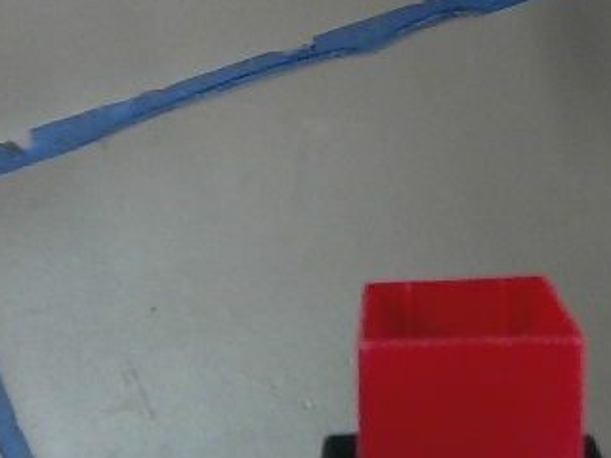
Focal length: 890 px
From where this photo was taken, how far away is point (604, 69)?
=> 256 millimeters.
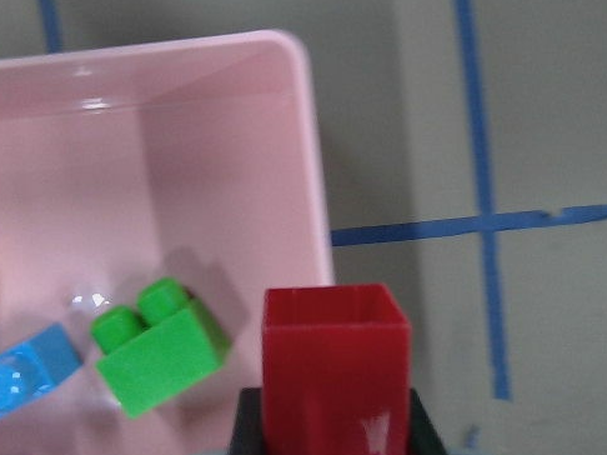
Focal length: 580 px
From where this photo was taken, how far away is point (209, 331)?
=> 307 millimeters.
